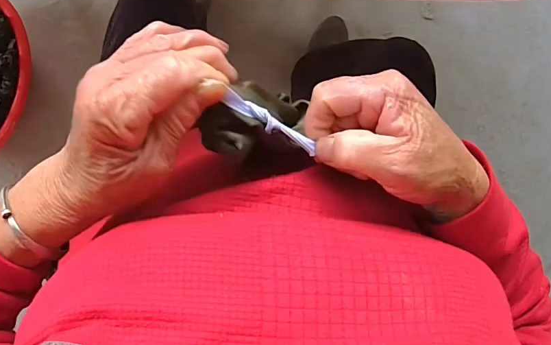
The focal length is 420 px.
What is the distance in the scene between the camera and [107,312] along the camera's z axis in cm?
16.7

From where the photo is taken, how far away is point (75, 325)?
6.53 inches

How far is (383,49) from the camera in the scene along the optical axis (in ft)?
1.922

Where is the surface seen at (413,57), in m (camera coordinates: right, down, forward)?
(0.204, -0.159, 0.572)

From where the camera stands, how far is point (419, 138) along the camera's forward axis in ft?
0.695

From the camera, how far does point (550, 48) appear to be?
1072 millimetres

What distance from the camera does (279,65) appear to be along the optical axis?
0.971 m

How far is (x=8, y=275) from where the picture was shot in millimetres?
222

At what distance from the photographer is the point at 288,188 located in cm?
24.5

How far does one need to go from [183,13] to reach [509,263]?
1.761 ft

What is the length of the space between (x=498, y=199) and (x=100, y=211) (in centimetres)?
24.1

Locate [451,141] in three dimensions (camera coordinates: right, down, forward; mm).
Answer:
(98, -15, 219)

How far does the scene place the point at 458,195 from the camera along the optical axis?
23.2 centimetres

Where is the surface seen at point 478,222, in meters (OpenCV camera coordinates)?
(0.126, 0.033, 0.238)
